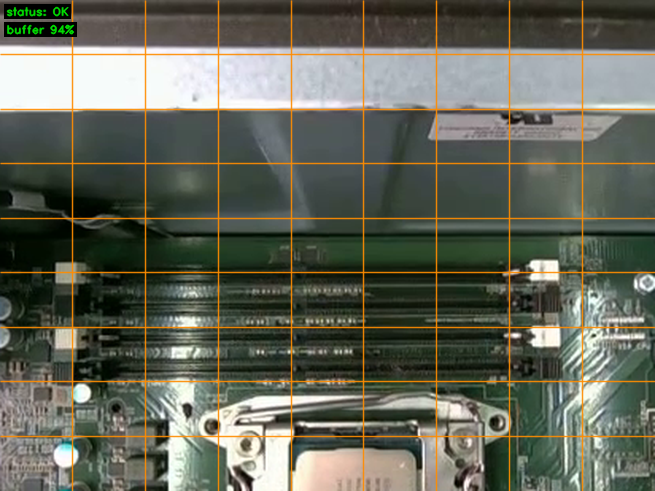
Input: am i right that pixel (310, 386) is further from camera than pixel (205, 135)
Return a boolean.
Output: true
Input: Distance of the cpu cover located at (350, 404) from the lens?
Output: 20.3 centimeters
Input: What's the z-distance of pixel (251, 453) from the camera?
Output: 19.9 centimeters
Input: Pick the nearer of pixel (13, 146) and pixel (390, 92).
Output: pixel (390, 92)
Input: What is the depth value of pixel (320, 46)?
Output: 6.6 centimeters
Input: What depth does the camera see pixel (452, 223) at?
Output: 19.2 centimeters
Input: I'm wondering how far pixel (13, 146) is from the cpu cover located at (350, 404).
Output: 12.2 centimeters
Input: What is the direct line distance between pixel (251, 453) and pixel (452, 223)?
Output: 9.7 centimeters
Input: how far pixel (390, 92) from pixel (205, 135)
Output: 5.8 centimeters
